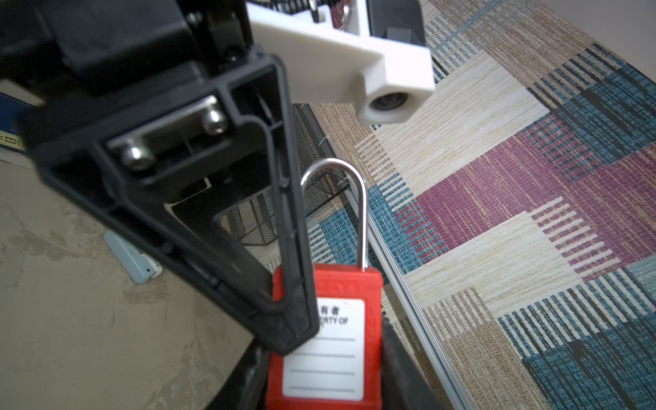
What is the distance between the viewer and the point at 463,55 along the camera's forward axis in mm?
560

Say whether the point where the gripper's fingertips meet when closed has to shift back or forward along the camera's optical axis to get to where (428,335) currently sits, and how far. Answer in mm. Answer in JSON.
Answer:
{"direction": "forward", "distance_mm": 358}

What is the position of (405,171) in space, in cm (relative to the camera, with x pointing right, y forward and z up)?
(20.1, 57.4, 7.2)

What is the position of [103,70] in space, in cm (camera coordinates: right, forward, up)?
(-5.1, 5.3, 2.8)

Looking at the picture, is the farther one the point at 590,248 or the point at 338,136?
the point at 338,136

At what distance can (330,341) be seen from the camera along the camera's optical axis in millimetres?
76

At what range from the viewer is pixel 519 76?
50.1cm

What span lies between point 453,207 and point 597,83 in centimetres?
33.5

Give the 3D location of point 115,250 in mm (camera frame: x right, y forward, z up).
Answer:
(-364, 403, -80)

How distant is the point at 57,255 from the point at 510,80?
0.886 metres

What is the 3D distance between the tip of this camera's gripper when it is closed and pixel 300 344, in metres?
0.027

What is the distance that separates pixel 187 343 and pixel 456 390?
0.504 metres

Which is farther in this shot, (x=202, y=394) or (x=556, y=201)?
(x=556, y=201)

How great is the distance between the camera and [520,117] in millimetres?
487

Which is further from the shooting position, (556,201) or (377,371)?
(556,201)

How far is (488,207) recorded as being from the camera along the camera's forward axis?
1.595 ft

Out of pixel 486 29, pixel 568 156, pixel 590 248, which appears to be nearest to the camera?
pixel 590 248

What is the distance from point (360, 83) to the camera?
0.112m

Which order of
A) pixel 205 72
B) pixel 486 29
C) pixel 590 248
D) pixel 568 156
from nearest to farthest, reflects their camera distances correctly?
1. pixel 205 72
2. pixel 590 248
3. pixel 568 156
4. pixel 486 29

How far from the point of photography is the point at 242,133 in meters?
0.065

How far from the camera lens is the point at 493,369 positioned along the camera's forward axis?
442 mm

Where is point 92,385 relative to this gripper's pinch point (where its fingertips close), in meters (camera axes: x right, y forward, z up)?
(-0.309, 0.213, -0.178)

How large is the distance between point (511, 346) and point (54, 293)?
752 mm

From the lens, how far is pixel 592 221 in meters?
0.414

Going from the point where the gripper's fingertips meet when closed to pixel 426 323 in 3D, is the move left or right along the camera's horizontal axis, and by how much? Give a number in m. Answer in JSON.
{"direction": "right", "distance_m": 0.206}

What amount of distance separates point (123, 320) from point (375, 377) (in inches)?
18.34

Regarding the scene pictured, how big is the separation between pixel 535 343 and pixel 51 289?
784 millimetres
